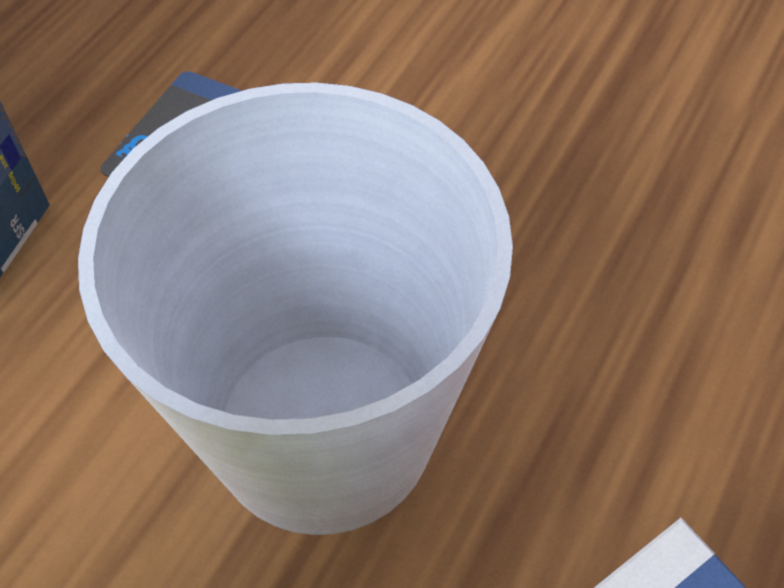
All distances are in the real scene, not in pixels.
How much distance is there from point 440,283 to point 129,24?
0.643ft

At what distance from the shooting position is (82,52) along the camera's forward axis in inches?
14.23

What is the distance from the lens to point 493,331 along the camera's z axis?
0.295 metres

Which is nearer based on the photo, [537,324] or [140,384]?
[140,384]

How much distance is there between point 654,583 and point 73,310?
0.191 m

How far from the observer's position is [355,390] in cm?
28.0

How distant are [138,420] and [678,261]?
17.3 cm

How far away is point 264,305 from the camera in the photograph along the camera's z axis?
0.272m

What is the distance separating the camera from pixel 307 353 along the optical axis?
28.6cm

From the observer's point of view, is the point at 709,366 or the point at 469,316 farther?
the point at 709,366

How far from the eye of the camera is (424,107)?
1.135ft

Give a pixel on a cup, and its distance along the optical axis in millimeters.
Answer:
(300, 291), 273 millimeters

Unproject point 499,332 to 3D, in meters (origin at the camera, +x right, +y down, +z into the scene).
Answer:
(0.033, 0.012, 0.295)

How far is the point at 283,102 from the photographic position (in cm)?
22.5

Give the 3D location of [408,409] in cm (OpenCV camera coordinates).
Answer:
(0.3, 2.2, 18.4)

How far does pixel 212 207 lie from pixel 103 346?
6.1cm

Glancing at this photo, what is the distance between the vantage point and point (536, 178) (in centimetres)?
32.8

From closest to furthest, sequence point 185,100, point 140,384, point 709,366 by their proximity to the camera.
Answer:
point 140,384 → point 709,366 → point 185,100
